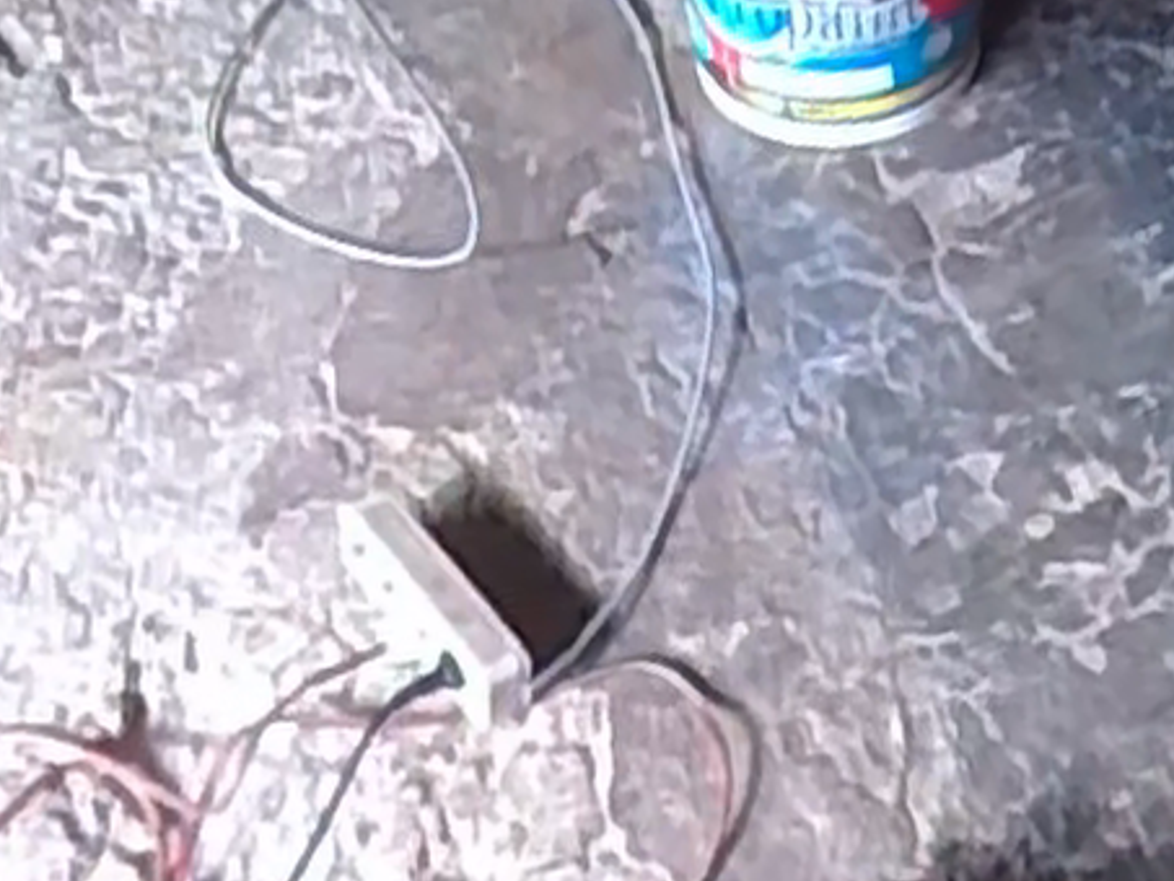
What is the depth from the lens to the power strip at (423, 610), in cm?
143.9
